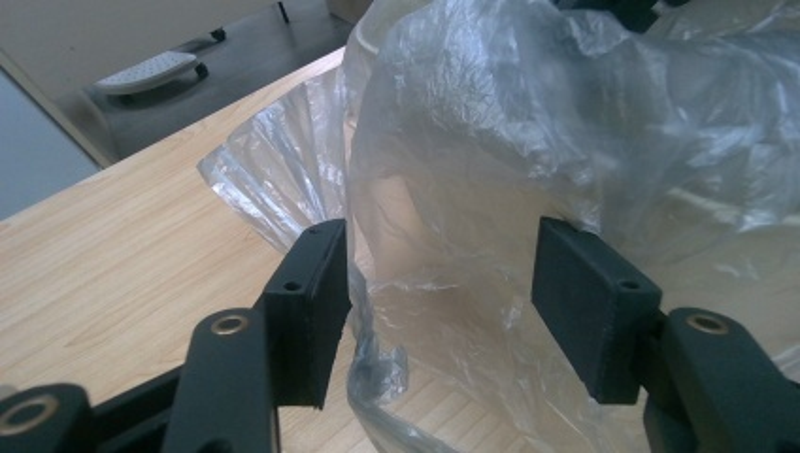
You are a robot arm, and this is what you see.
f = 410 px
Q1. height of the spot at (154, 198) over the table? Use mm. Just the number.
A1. 0

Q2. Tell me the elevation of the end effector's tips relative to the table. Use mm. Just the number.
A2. 115

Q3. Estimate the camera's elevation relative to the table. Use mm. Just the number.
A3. 207

